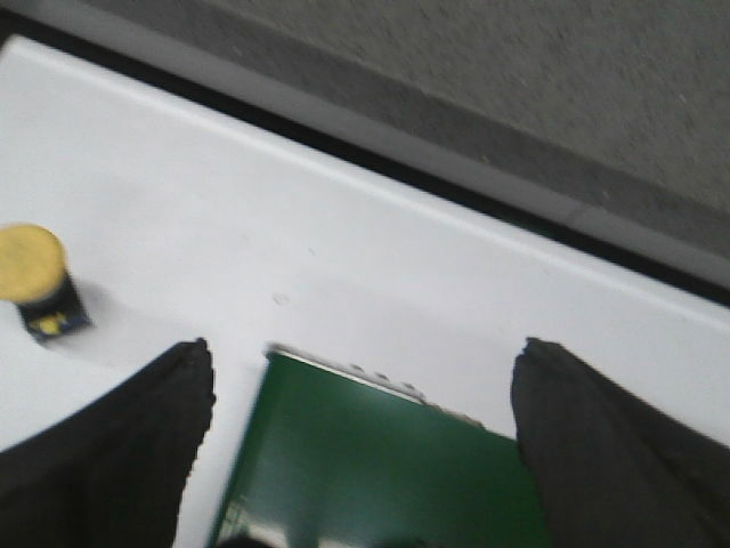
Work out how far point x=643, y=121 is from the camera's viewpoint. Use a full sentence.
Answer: The range from the camera to point x=643, y=121 is 35.9 centimeters.
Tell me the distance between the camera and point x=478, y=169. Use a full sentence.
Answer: The depth of point x=478, y=169 is 38.5 centimeters.
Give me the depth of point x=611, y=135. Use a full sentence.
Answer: The range from the camera to point x=611, y=135 is 34.8 centimeters.
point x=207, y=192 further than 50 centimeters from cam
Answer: No
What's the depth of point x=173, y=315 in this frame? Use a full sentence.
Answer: The camera's distance to point x=173, y=315 comes out to 33.6 centimeters.
